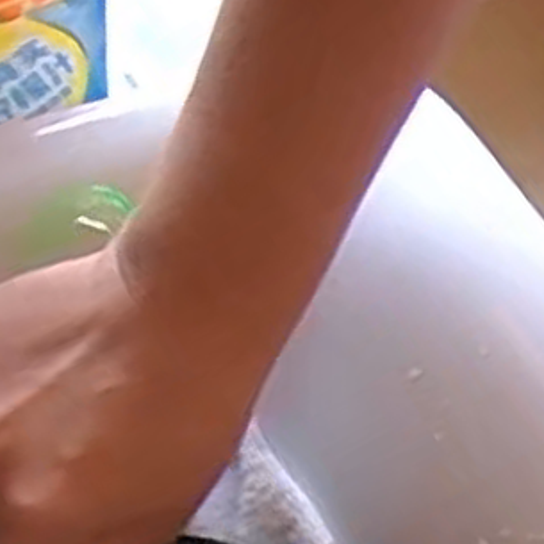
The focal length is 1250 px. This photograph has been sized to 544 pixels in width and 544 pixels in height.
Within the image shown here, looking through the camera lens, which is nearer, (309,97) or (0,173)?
(309,97)

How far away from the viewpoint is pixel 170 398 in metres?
0.333

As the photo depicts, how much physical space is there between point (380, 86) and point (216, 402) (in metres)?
0.096

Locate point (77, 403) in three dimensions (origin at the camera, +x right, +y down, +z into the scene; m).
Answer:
(-0.051, 0.034, 0.329)

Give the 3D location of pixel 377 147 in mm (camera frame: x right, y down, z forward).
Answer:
(29, -34, 341)

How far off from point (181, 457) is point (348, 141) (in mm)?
96

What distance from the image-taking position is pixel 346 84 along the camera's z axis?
0.330 m

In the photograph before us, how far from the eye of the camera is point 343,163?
1.113 feet

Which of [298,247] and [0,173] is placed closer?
[298,247]

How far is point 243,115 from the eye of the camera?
324 mm

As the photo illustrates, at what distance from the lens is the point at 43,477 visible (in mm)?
323

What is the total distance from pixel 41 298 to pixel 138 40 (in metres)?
0.682

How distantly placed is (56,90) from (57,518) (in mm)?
224

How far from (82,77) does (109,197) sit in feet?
0.431

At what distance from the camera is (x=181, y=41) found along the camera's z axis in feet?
3.337

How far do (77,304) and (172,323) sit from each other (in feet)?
0.100

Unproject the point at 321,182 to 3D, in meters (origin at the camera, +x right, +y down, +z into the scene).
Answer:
(0.014, -0.024, 0.338)

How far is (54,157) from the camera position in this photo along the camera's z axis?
0.411m

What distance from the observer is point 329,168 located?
1.107ft

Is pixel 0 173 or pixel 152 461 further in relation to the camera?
pixel 0 173

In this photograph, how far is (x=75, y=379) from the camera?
33.3 cm
